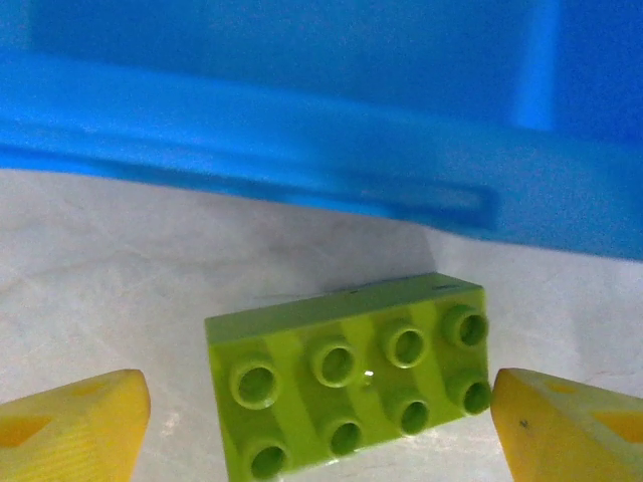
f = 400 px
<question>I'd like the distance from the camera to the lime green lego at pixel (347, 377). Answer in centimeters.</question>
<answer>8.4</answer>
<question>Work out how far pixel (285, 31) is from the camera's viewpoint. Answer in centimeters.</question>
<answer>9.8</answer>
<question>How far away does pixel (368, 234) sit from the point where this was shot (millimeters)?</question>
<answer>108</answer>
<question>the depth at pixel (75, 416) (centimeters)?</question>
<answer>6.8</answer>
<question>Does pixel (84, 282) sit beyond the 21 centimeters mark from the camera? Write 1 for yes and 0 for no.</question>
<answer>0</answer>
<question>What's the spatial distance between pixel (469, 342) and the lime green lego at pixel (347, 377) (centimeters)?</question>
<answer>3.0</answer>
